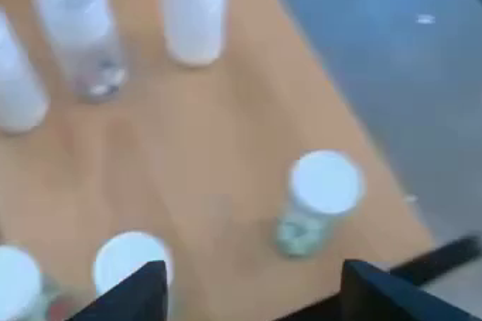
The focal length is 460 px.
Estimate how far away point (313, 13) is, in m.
1.643
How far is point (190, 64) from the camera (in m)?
0.261
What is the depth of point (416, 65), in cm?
156.2
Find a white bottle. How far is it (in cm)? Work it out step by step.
Position in the image: (198, 14)
Endpoints: (161, 5), (225, 5)
Span in the image = 225 - 161 = 64 px
Real span ≈ 3.3 cm
Depth = focal length × real span / span in the image = 460 × 3.3 / 64 = 23.7 cm
